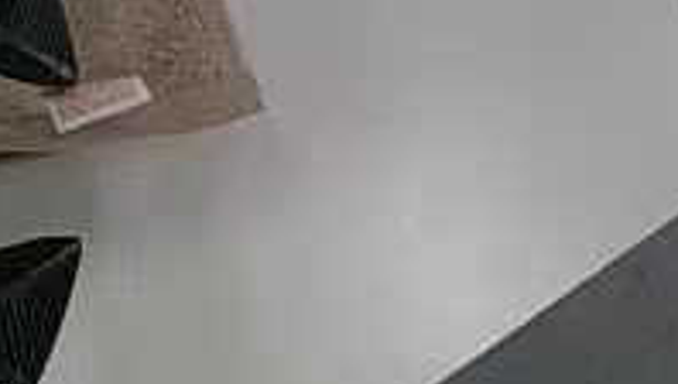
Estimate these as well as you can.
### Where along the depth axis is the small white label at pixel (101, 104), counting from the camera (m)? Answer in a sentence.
The estimated depth of the small white label at pixel (101, 104) from the camera is 0.219m.

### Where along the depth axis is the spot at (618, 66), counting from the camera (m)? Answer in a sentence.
The estimated depth of the spot at (618, 66) from the camera is 0.353m.

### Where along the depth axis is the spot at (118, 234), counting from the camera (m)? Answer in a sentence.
The estimated depth of the spot at (118, 234) from the camera is 0.230m.

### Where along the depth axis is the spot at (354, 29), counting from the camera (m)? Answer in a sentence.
The estimated depth of the spot at (354, 29) from the camera is 0.287m.

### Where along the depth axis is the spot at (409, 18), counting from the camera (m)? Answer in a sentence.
The estimated depth of the spot at (409, 18) from the camera is 0.301m.

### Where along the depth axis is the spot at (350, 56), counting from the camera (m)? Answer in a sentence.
The estimated depth of the spot at (350, 56) from the camera is 0.284m.

